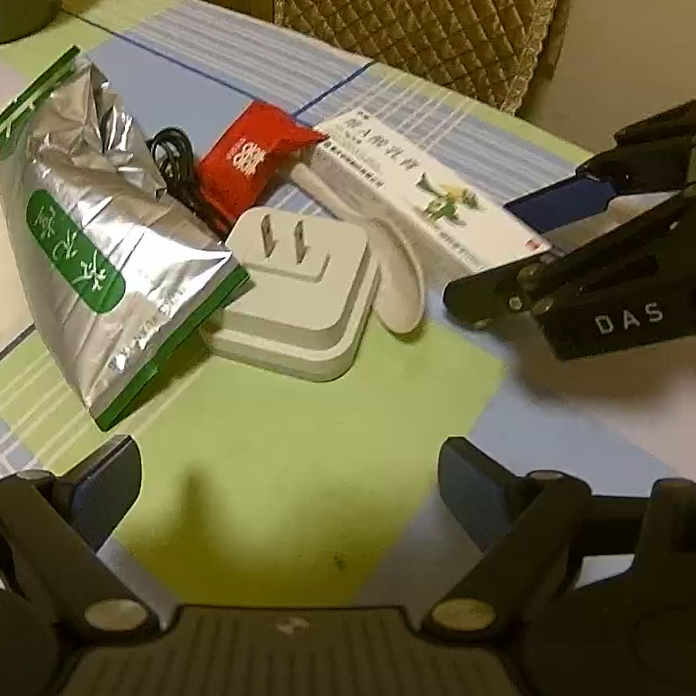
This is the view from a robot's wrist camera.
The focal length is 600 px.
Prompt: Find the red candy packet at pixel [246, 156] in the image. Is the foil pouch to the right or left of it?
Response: Left.

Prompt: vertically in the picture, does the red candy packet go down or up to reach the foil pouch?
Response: Down.

